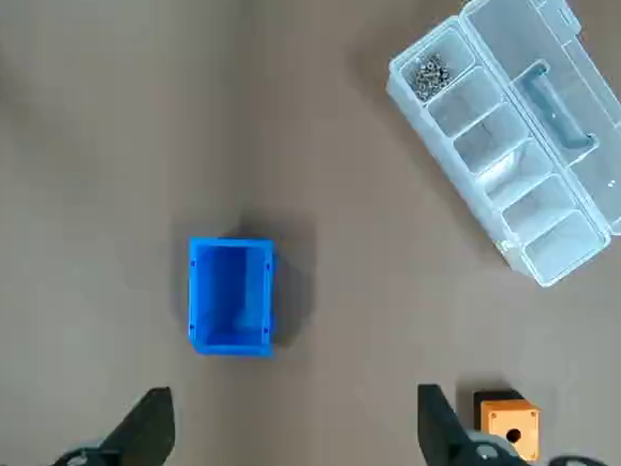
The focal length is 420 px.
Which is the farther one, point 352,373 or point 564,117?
point 352,373

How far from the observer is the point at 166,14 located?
62.6cm

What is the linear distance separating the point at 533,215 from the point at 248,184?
1.402 feet

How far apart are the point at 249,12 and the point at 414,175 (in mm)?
344

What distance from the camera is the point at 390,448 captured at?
2.138ft

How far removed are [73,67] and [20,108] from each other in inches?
4.10

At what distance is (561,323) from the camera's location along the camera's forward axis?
628 millimetres

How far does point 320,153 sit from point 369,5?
0.226m

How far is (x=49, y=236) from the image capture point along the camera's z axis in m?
0.656

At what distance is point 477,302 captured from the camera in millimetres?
632

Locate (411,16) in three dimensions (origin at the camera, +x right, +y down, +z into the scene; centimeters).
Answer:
(14.8, -31.8, 61.0)

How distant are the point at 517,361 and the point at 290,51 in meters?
0.589

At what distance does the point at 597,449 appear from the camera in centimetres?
63.6

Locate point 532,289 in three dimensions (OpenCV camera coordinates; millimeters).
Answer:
(343, 87, 627)

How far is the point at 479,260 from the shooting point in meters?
0.628

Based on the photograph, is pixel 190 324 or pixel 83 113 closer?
pixel 190 324

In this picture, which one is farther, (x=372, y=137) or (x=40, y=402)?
(x=40, y=402)

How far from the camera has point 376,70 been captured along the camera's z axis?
2.024 feet

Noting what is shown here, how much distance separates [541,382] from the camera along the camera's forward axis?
2.081ft

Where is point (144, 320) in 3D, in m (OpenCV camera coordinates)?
(-0.262, 0.138, 0.657)

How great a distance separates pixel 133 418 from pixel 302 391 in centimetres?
57.2
